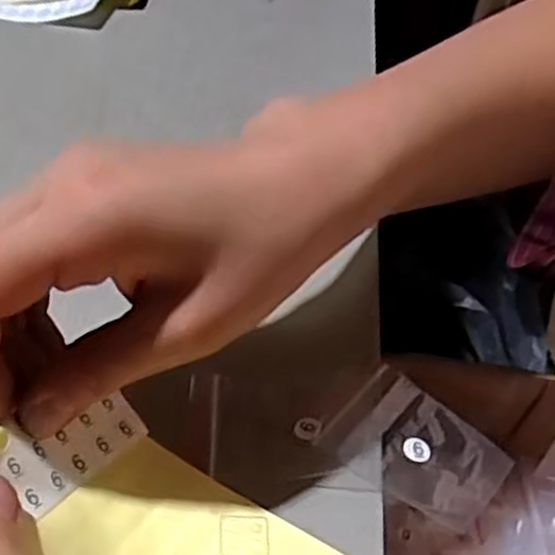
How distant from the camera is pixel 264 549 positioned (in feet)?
0.82

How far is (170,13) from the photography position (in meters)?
0.50

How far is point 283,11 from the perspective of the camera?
19.82 inches

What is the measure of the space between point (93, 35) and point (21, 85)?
6.2 centimetres

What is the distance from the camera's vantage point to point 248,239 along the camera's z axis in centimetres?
22.6

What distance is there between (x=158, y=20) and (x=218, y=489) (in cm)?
32.8

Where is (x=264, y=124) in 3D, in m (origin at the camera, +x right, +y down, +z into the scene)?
(-0.006, -0.051, 0.273)

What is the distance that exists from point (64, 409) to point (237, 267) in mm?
74

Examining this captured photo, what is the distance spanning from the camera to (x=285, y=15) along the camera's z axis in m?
0.50

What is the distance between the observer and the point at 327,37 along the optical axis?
484 millimetres

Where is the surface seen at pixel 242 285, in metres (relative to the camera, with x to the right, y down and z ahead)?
(-0.011, 0.003, 0.228)

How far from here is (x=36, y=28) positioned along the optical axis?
484mm

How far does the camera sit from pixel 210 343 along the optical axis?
230 millimetres

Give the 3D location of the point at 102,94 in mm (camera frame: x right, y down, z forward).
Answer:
(-98, -99, 427)

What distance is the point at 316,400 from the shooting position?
31.6cm
